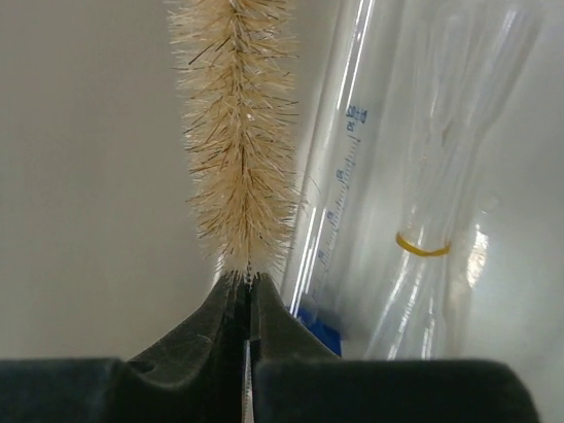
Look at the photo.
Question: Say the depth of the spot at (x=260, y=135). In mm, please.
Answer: roughly 108 millimetres

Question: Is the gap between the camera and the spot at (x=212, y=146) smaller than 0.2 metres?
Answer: yep

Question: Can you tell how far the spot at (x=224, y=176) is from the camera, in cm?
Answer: roughly 10.8 centimetres

